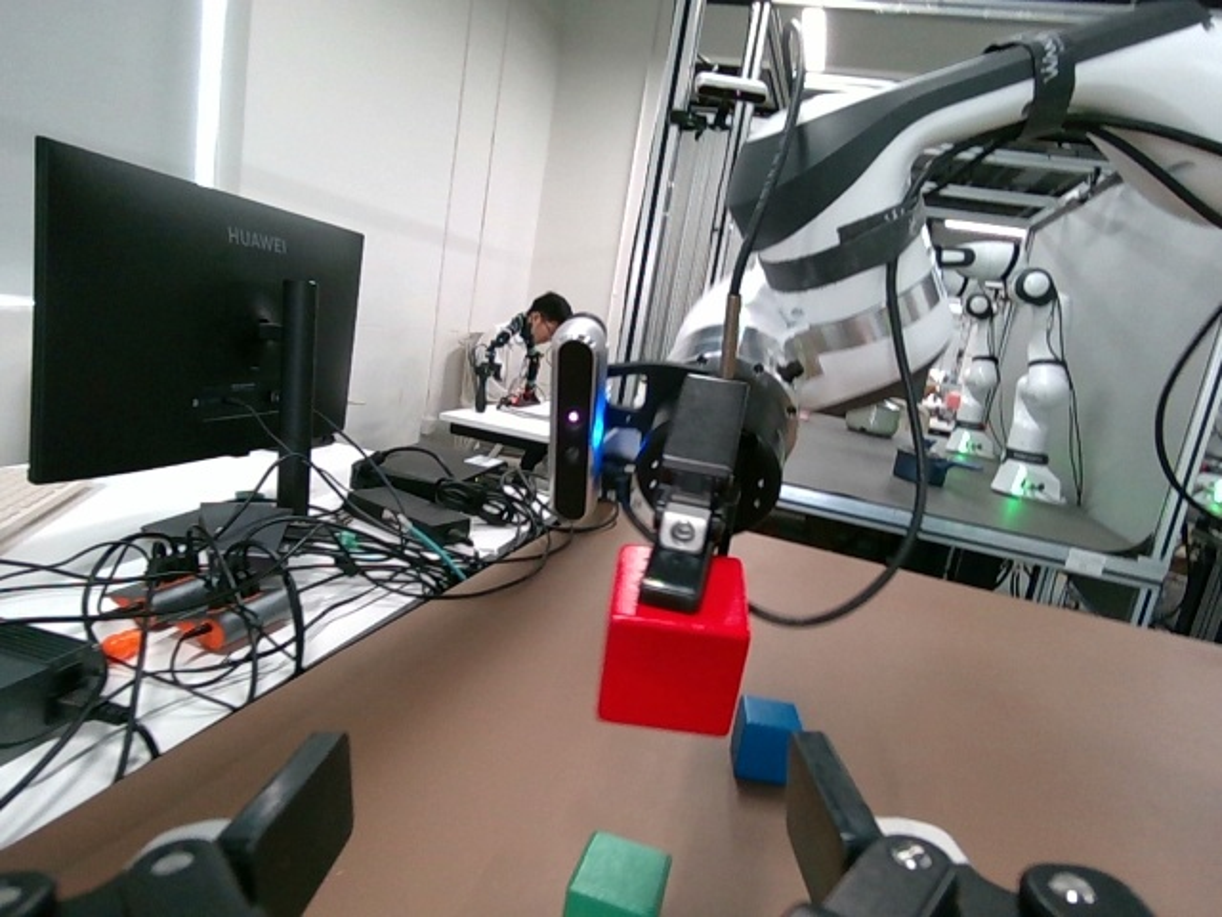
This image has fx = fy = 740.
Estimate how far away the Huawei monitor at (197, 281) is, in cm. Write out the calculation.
Real size ~ 32.0 cm
Edges: (194, 460), (199, 185)
Size in the image = sqrt((199 - 194)**2 + (460 - 185)**2) = 275 px
Distance = focal length * real size / size in the image = 740 * 32.0 / 275 = 86.1 cm
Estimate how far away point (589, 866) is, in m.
0.408
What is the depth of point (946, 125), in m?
0.430
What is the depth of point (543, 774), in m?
0.566
